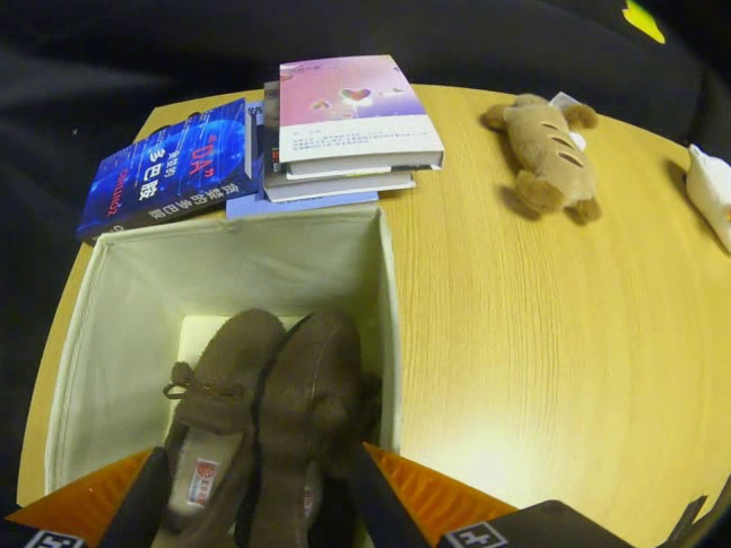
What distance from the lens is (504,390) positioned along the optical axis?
32.1 centimetres

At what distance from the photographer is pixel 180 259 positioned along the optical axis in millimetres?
253

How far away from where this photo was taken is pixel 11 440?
1.498ft

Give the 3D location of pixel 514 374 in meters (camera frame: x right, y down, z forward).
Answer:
(0.150, 0.103, 0.327)

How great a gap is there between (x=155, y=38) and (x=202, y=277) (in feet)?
1.898

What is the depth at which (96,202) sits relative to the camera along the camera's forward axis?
397mm

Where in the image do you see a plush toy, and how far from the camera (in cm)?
[551, 162], 38.1 cm

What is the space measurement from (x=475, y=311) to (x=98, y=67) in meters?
0.820

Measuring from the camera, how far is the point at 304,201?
38.2 cm

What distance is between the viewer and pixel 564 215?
41.5cm

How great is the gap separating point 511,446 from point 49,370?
1.782 feet

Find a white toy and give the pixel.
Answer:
(719, 196)

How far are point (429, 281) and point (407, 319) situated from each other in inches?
2.03

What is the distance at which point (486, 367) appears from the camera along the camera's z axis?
0.333 metres

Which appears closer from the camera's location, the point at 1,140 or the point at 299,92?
the point at 299,92

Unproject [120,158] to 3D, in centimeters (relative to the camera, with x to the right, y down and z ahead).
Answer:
(-34.0, -20.8, 43.2)

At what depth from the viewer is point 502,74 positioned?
0.565 meters

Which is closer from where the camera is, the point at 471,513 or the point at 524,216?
the point at 471,513

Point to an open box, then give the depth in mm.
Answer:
(118, 330), 227 mm

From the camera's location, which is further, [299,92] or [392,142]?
[299,92]

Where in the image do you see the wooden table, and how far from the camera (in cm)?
[546, 365], 32.9 cm
